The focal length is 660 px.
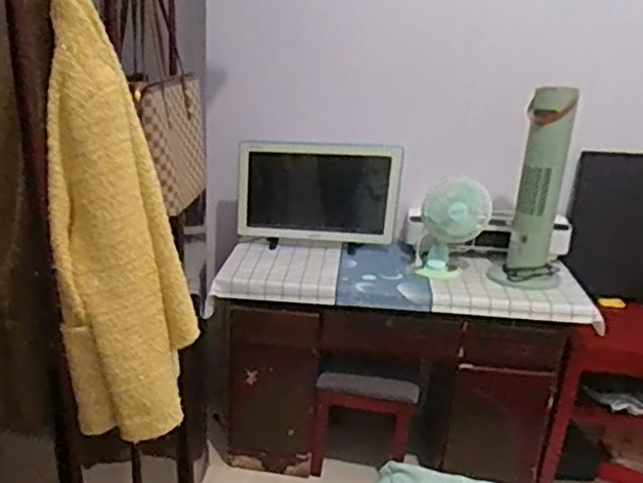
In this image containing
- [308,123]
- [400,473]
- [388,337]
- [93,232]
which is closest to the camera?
[93,232]

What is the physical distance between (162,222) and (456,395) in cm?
146.5

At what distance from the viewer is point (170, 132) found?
4.438ft

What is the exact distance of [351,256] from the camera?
2418 millimetres

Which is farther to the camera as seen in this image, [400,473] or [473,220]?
[473,220]

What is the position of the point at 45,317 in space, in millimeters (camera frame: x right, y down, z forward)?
(-467, 127, 1047)

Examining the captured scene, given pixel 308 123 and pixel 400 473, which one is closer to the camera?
pixel 400 473

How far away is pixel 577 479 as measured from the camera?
240.8 cm

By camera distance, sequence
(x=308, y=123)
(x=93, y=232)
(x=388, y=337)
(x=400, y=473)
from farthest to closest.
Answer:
(x=308, y=123) → (x=388, y=337) → (x=400, y=473) → (x=93, y=232)

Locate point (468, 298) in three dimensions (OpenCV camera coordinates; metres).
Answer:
(0.431, 0.186, 2.129)

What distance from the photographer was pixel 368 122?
268.9 cm

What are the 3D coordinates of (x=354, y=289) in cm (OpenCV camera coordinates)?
(9.4, 16.2, 217.0)

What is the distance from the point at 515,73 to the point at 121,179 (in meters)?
1.99

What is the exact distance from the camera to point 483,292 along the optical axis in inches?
84.73

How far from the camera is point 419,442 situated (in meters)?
2.29

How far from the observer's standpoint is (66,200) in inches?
38.35

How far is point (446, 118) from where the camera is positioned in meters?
2.71

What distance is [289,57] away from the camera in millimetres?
2564

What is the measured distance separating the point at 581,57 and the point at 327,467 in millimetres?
1694

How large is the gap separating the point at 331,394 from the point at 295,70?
1.21 meters

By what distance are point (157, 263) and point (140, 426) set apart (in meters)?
0.28

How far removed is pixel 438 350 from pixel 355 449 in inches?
18.71

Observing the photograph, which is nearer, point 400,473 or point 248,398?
point 400,473
